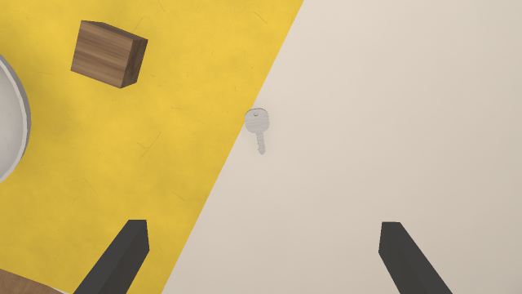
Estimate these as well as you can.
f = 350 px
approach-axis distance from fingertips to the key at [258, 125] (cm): 20.7
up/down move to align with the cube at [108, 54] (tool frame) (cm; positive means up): 5.7
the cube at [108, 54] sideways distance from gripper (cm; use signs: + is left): 12.2
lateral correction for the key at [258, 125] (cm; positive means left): 0.6
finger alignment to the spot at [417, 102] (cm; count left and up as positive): -14.4, 1.1
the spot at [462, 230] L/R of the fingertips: right
